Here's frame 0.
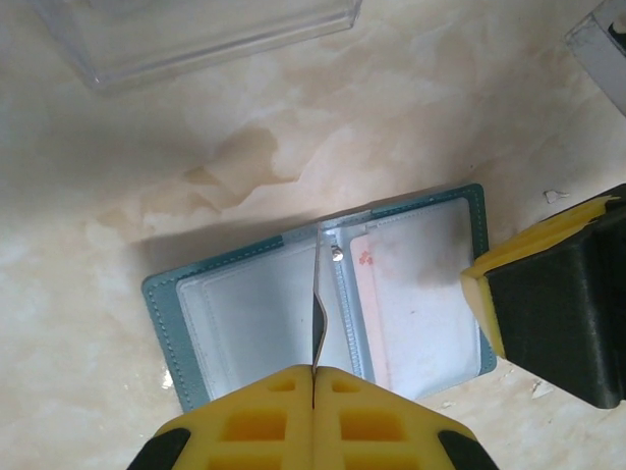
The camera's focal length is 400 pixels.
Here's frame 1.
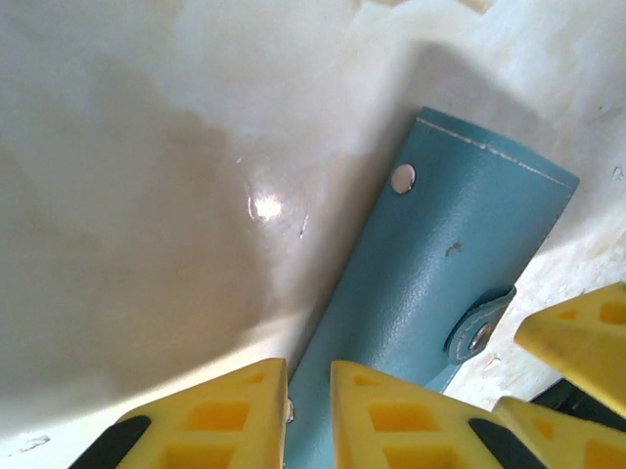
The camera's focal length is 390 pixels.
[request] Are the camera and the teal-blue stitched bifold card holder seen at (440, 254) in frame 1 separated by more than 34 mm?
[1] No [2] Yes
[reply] [2] Yes
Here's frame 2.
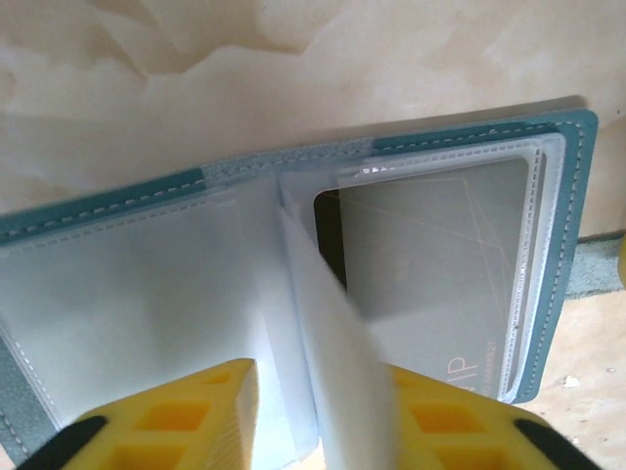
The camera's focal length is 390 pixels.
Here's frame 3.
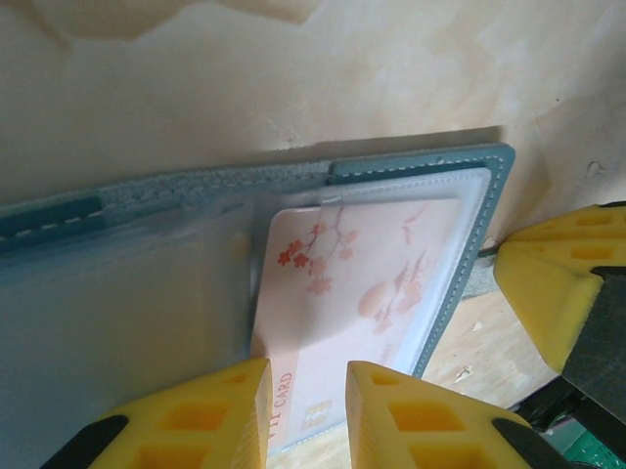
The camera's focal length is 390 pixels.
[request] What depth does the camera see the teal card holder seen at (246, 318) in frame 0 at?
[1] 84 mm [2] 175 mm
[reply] [2] 175 mm
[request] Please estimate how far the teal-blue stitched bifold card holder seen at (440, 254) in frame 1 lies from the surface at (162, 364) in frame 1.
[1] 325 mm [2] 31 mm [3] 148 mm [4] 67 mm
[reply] [4] 67 mm
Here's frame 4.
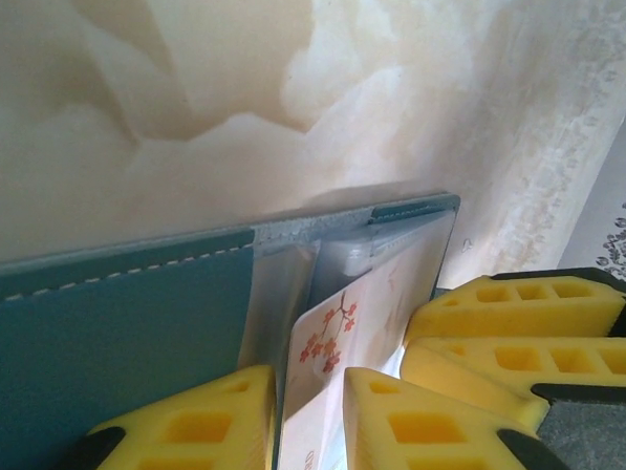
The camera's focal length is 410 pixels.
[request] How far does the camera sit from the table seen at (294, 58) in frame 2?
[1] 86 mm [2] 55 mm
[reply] [1] 86 mm
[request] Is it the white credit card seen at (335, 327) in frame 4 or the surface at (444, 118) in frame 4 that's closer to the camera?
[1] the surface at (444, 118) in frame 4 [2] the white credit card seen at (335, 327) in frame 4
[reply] [2] the white credit card seen at (335, 327) in frame 4
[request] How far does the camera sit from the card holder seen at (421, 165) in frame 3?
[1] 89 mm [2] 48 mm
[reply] [1] 89 mm
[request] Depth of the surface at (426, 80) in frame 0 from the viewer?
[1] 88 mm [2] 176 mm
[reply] [2] 176 mm
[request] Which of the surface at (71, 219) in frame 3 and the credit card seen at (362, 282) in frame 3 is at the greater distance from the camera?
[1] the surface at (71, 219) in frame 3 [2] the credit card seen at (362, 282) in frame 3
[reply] [2] the credit card seen at (362, 282) in frame 3
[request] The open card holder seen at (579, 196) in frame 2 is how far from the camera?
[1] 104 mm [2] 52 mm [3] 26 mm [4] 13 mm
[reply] [1] 104 mm
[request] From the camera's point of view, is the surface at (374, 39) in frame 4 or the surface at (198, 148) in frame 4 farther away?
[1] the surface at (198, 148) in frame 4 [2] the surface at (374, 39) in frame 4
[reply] [2] the surface at (374, 39) in frame 4
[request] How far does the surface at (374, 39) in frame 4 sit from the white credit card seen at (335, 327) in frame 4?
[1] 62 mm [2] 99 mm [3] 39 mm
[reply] [1] 62 mm
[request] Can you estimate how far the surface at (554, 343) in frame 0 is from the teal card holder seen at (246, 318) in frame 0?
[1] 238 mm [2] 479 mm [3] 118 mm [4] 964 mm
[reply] [3] 118 mm
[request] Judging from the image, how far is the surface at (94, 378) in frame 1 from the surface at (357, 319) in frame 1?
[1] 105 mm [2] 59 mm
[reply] [2] 59 mm
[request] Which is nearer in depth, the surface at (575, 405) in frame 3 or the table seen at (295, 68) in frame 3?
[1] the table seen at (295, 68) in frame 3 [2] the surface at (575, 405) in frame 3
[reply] [1] the table seen at (295, 68) in frame 3
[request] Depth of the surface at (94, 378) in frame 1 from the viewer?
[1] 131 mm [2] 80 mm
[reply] [2] 80 mm
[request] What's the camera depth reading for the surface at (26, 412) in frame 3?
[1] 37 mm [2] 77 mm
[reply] [2] 77 mm
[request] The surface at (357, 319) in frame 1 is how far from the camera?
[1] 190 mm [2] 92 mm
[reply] [2] 92 mm
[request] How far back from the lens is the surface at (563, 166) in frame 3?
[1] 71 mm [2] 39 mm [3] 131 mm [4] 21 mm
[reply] [3] 131 mm
